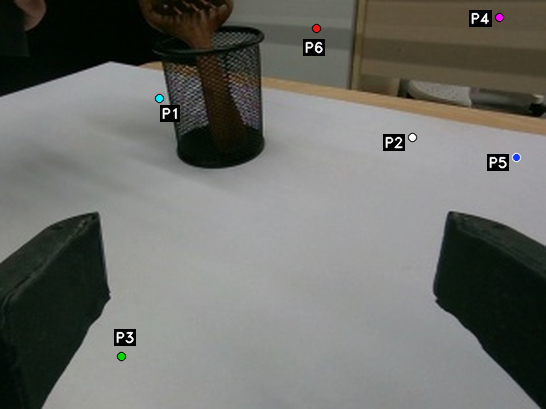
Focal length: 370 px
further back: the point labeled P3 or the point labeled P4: The point labeled P4.
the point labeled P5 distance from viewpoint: 32.0cm.
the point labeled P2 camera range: 35.6cm.
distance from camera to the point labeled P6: 146.7cm.
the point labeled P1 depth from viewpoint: 47.7cm.
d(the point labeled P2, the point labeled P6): 127.7cm.
